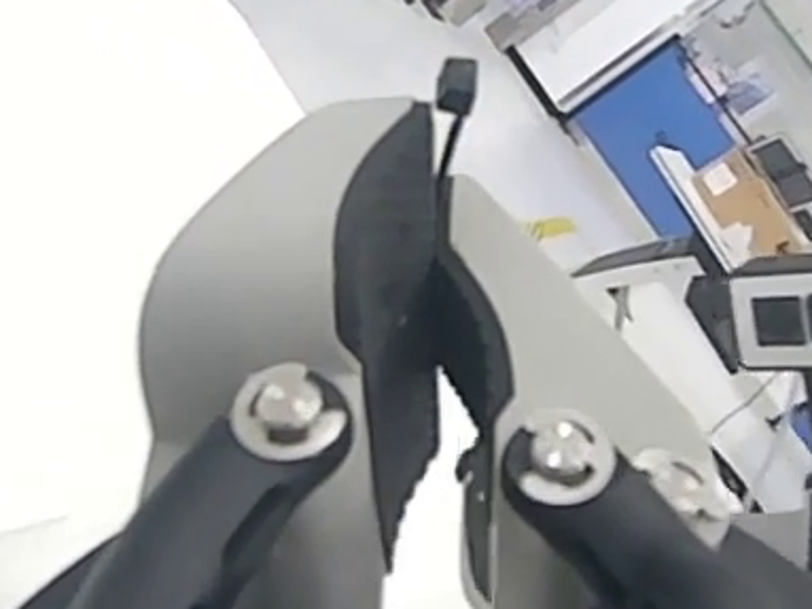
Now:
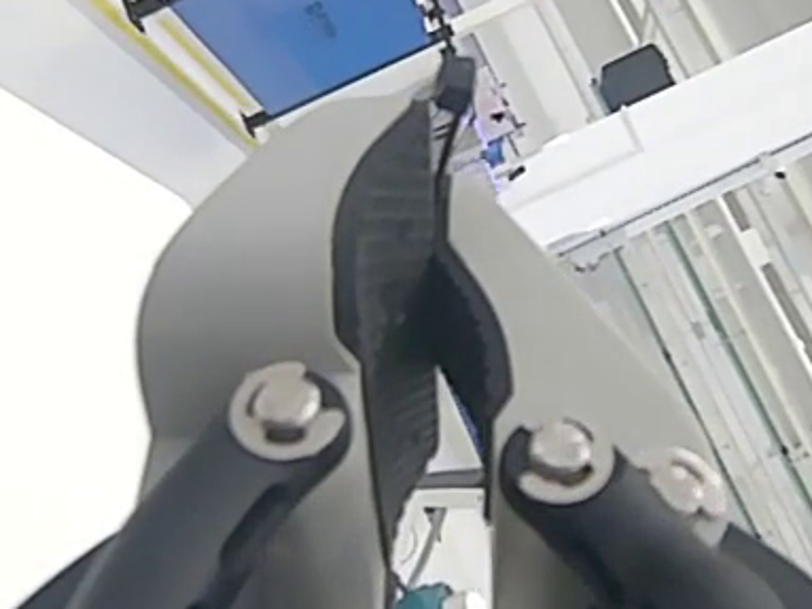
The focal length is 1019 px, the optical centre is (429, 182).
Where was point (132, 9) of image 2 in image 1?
out of view
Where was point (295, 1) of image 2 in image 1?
out of view
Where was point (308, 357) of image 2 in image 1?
moved
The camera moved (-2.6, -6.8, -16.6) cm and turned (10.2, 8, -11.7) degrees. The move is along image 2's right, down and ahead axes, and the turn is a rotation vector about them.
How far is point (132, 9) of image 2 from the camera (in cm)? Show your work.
In image 1: out of view, so can't triangulate
Depth by eye ≈ 383.1 cm
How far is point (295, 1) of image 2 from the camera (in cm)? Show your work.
In image 1: out of view, so can't triangulate
Depth by eye ≈ 424.4 cm
